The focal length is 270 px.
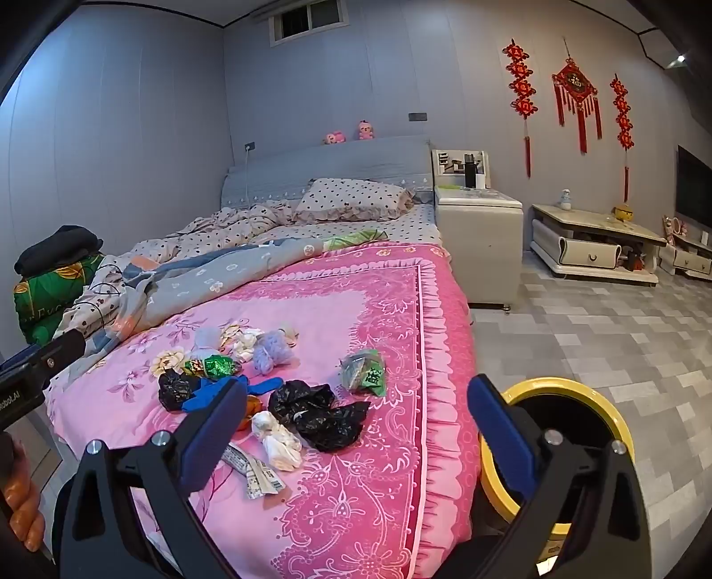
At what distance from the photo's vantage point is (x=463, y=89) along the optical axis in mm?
1688

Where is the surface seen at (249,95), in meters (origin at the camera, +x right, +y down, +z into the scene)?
(-1.115, -2.193, 2.102)

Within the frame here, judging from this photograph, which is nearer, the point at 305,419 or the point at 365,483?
the point at 365,483

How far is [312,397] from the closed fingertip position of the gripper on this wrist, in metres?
0.21

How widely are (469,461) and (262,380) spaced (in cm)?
32.2

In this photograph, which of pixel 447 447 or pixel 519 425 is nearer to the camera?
pixel 519 425

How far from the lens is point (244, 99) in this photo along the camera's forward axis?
2.13 m

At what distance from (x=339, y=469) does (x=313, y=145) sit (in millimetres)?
2657

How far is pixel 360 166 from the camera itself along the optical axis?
2.00m

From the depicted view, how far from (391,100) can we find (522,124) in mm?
1187

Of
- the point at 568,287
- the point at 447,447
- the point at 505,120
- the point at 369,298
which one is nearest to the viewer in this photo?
the point at 447,447

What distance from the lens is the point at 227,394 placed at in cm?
8.8

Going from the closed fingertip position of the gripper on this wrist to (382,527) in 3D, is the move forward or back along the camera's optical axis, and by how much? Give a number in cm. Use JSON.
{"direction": "forward", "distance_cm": 5.3}

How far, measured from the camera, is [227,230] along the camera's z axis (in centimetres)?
164.7

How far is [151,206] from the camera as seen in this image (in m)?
1.61

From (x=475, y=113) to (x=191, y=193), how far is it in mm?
2623

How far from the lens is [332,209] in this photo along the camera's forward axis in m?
1.75

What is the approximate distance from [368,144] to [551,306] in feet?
6.04

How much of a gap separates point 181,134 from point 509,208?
262.7 centimetres

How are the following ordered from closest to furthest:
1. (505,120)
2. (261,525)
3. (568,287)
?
(261,525) < (568,287) < (505,120)

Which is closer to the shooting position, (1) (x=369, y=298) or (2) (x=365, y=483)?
(2) (x=365, y=483)

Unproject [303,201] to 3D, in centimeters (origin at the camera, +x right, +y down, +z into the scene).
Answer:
(-37.4, -73.3, 183.6)

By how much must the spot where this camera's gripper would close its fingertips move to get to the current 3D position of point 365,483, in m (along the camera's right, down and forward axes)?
(0.008, 0.138, 0.096)

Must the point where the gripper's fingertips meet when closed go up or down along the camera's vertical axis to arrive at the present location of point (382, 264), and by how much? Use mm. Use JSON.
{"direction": "up", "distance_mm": 148}

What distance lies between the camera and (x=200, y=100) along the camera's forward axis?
1.82 meters

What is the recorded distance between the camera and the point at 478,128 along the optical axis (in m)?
1.84

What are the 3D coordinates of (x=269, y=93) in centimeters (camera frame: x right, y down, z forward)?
(-87.9, -212.9, 206.7)
